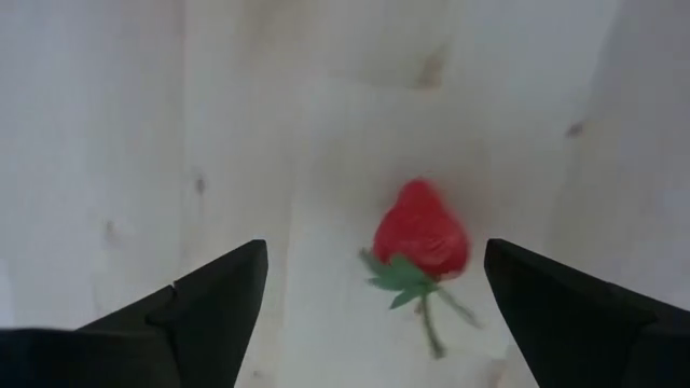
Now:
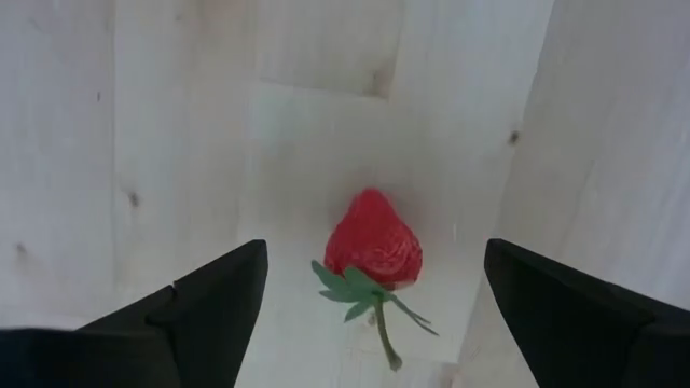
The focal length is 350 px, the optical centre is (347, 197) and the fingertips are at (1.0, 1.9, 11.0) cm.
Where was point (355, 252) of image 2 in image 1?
[402, 242]
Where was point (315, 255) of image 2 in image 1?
[364, 243]
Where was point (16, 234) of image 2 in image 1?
[104, 213]
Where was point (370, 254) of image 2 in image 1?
[416, 245]
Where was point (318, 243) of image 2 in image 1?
[368, 231]
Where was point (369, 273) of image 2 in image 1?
[415, 263]
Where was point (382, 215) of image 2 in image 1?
[427, 206]
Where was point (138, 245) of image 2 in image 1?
[203, 227]
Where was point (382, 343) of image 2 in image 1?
[426, 332]
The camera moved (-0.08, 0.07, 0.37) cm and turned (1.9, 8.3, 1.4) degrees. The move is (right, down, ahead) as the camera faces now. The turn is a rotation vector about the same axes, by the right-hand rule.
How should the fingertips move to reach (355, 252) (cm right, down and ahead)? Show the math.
In image 1: (402, 242)
Lens distortion: small
Without the rotation = (402, 242) rotated by (-1.9, -8.3, -1.4) degrees = (352, 253)
Disparity in x = 352 − 355 = -3 px, too small to triangulate
Depth ≈ 10.2 cm
Right of the camera = (x − centre x) × depth / focal length = (355 − 347) × 10.2 / 350 = 0.2 cm
Down from the camera = (y − centre y) × depth / focal length = (252 − 197) × 10.2 / 350 = 1.6 cm
From the fingertips = (right, down, depth) − fingertips = (0.2, 1.6, 10.2) − (1.0, 1.9, 11.0) = (-0.8, -0.3, -0.8) cm
Between the fingers? yes
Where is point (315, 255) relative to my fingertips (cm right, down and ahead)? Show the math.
In image 1: (364, 243)
Lens distortion: small
Without the rotation = (364, 243) rotated by (-1.9, -8.3, -1.4) degrees = (314, 255)
Disparity in x = 314 − 315 = -1 px, too small to triangulate
Depth ≈ 13.1 cm
Right of the camera = (x − centre x) × depth / focal length = (315 − 347) × 13.1 / 350 = -1.2 cm
Down from the camera = (y − centre y) × depth / focal length = (255 − 197) × 13.1 / 350 = 2.2 cm
From the fingertips = (right, down, depth) − fingertips = (-1.2, 2.2, 13.1) − (1.0, 1.9, 11.0) = (-2.2, 0.3, 2.1) cm
Between the fingers? no
